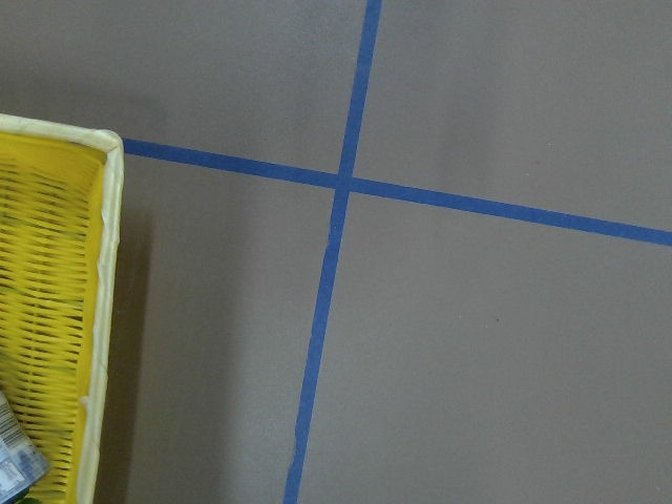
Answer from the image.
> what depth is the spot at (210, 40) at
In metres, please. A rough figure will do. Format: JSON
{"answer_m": 0.33}
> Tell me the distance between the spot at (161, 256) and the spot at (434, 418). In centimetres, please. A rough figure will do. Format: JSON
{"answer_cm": 22}
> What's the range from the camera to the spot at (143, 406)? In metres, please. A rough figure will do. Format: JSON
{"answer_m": 0.33}
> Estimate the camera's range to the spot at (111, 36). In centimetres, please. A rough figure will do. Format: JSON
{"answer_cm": 32}
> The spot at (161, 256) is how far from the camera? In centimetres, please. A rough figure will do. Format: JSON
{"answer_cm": 33}
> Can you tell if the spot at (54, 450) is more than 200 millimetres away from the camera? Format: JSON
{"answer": true}
